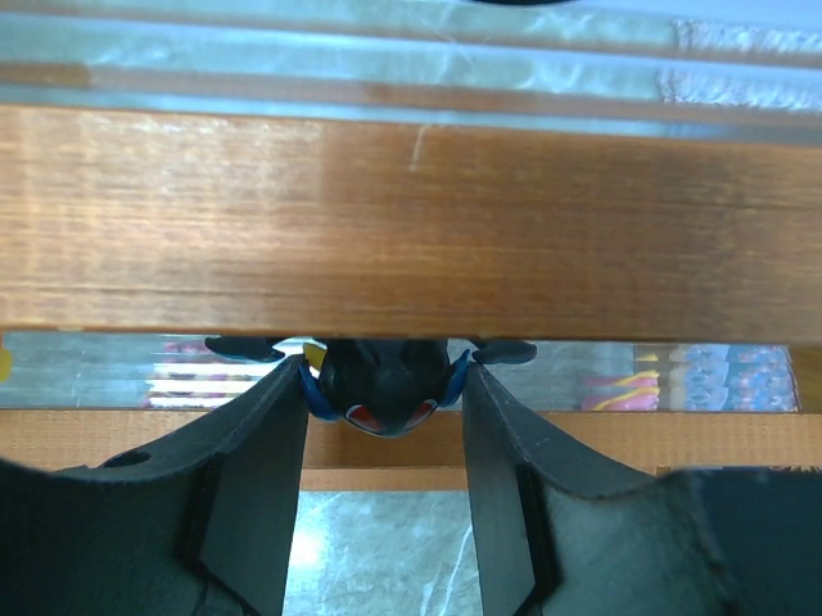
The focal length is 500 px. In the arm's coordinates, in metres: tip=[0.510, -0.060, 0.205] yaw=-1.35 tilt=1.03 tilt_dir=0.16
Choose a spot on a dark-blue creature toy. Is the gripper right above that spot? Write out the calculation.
Dark-blue creature toy: at (383, 385)
Spot straight below the gripper: (389, 370)
Error right in the image ≈ -0.003 m
Error up in the image ≈ -0.004 m
Image right, in the arm's axes = (cos(yaw), sin(yaw)) = (cos(-1.35), sin(-1.35)) = (0.219, -0.976)
Image up, in the arm's axes = (-sin(yaw), cos(yaw)) = (0.976, 0.219)
Move = error right × image right + error up × image up = -0.003 × (0.219, -0.976) + (-0.004) × (0.976, 0.219) = (-0.005, 0.002) m
New position = tip + move = (0.510, -0.060) + (-0.005, 0.002) = (0.505, -0.058) m
Length of the move = √((-0.005)² + 0.002²) = 0.005 m
Lined up (within 0.02 m)? 0.005 < 0.02, so yes
